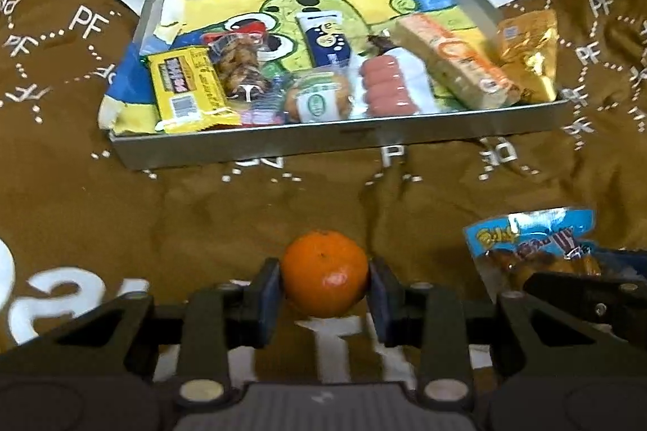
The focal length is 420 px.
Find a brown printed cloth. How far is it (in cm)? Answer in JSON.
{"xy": [40, 183], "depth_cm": 20.9}
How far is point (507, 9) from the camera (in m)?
0.417
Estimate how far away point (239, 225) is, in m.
0.243
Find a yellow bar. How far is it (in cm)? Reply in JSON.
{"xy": [187, 90], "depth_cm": 28.5}
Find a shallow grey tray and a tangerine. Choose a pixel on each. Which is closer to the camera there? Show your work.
Shallow grey tray: pixel (337, 141), depth ≈ 28.3 cm
Tangerine: pixel (325, 273), depth ≈ 13.7 cm
Depths: 13.7 < 28.3
Answer: tangerine
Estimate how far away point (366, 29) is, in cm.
39.6
